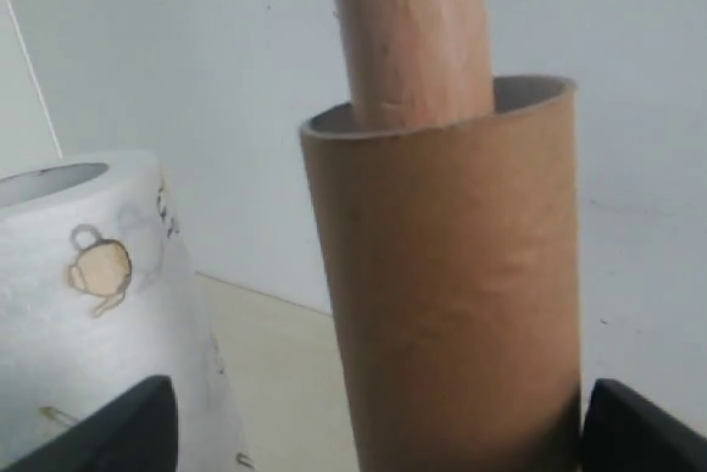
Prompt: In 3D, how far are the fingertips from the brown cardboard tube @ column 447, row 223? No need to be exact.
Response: 5 cm

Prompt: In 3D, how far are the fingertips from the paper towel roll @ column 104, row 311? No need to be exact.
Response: 10 cm

